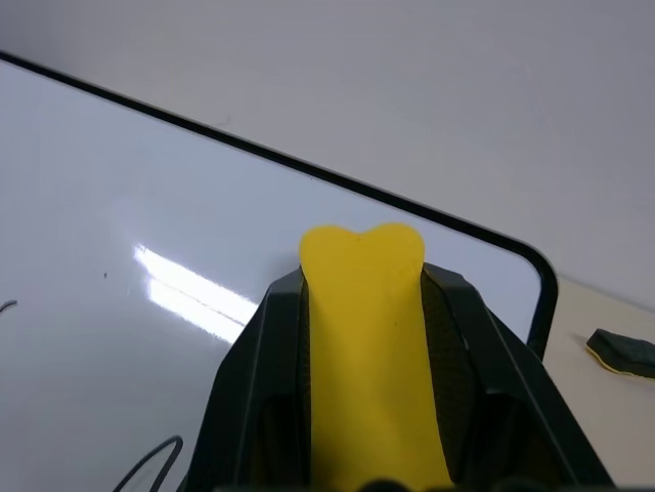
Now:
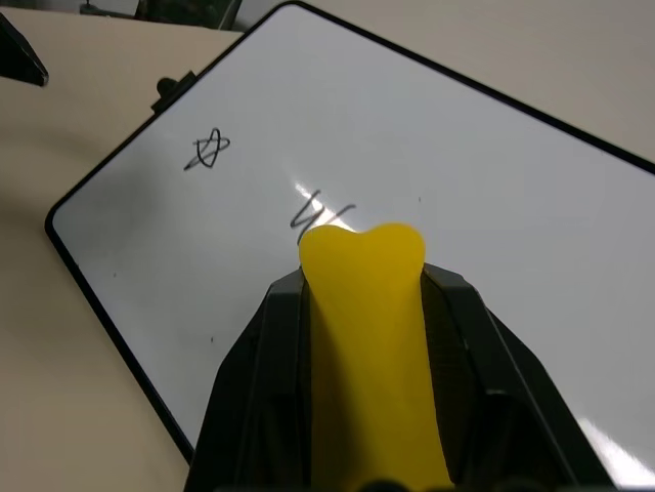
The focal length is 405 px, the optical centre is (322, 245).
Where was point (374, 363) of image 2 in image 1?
moved
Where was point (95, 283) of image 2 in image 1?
out of view
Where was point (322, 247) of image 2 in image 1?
moved
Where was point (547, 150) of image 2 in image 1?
[255, 184]
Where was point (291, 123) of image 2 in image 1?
out of view
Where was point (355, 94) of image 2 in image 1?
[28, 150]
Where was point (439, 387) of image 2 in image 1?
on the gripper
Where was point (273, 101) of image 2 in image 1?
out of view
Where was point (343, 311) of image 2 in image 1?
moved
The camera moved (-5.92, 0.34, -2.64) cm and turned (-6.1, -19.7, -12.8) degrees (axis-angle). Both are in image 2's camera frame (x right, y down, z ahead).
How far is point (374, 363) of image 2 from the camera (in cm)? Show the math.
Same point in image 1: it moved, so can't triangulate
Estimated depth ~ 8.8 cm
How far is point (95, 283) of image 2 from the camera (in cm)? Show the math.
Same point in image 1: out of view, so can't triangulate
Estimated depth ~ 19.4 cm
